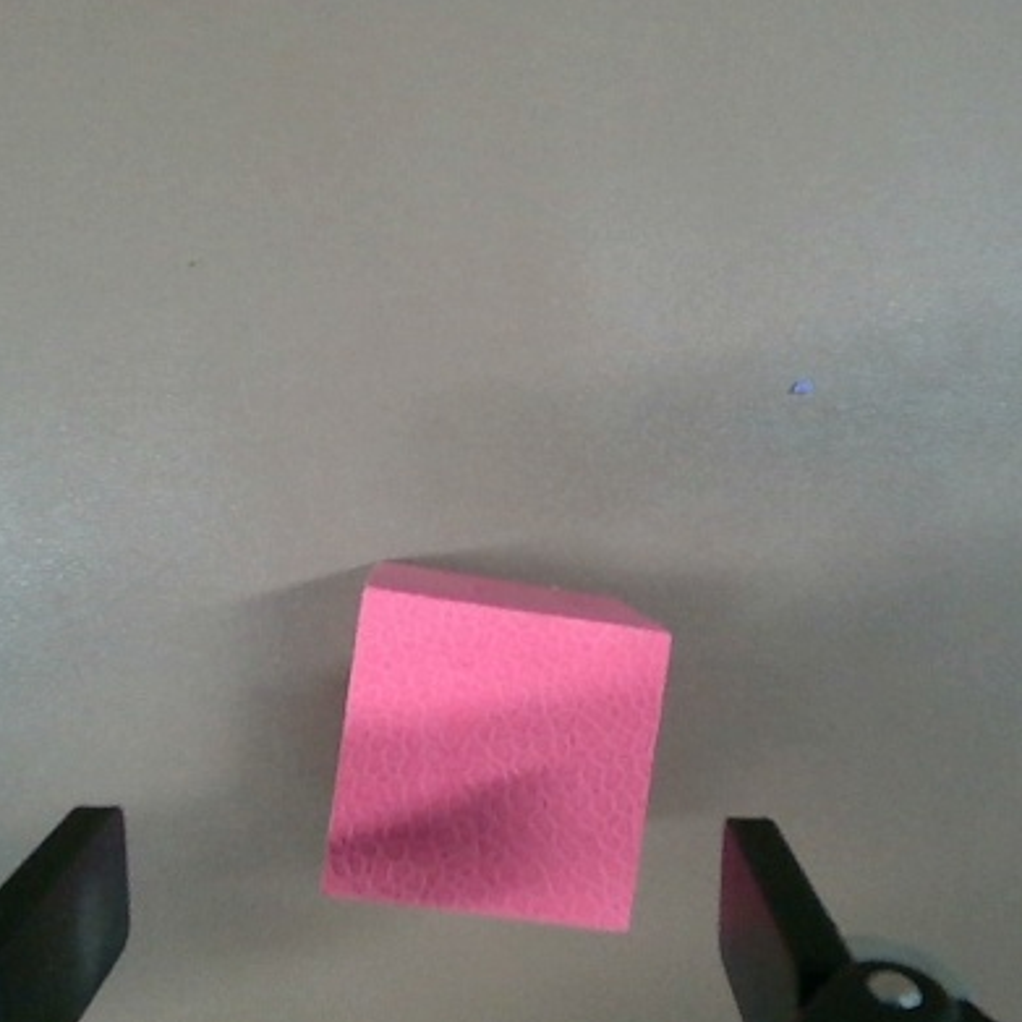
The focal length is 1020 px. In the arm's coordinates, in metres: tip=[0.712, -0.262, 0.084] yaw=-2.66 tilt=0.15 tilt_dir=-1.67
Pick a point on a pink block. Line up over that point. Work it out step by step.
Pink block: at (500, 699)
Where the gripper would land: (423, 823)
Offset right in the image ≈ 0.016 m
Offset up in the image ≈ 0.022 m
Image right, in the arm's axes = (cos(yaw), sin(yaw)) = (cos(-2.66), sin(-2.66)) = (-0.886, -0.463)
Image up, in the arm's axes = (-sin(yaw), cos(yaw)) = (0.463, -0.886)
Move = offset right × image right + offset up × image up = 0.016 × (-0.886, -0.463) + 0.022 × (0.463, -0.886) = (-0.004, -0.027) m
New position = tip + move = (0.712, -0.262) + (-0.004, -0.027) = (0.708, -0.289) m
Length of the move = √((-0.004)² + (-0.027)²) = 0.027 m
Lined up to begin with (within 0.02 m)? 0.027 ≥ 0.02, so no
